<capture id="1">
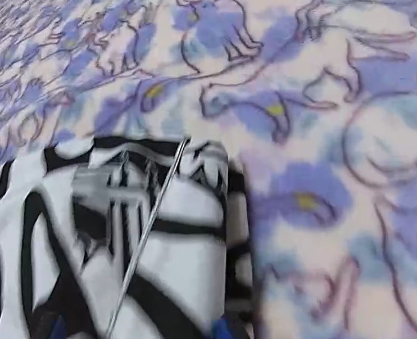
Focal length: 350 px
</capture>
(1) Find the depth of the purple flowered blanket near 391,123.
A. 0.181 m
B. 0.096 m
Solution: A
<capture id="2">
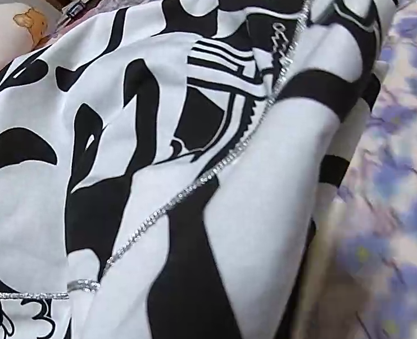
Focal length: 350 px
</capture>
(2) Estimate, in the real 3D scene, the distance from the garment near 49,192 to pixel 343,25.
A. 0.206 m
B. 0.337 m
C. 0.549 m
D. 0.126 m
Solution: D
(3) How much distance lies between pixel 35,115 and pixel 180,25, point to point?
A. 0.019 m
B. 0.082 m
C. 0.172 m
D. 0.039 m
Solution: B
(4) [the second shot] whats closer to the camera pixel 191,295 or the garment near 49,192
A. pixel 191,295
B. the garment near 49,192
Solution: A
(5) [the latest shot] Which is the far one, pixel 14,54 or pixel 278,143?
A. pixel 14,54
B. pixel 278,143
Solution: A
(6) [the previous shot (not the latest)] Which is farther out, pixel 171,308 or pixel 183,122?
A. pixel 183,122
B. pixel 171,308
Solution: A
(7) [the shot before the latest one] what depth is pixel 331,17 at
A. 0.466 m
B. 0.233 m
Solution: B
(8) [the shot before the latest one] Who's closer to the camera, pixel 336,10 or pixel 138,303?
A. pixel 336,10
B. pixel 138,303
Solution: B
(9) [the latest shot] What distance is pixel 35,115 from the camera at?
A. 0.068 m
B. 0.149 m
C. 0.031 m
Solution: B
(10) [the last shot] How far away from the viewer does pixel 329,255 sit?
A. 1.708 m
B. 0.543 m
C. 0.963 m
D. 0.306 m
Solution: D
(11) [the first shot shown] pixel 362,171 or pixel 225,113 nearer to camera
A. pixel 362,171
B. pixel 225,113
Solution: A
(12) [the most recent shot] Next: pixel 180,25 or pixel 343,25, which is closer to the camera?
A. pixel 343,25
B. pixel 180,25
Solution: A
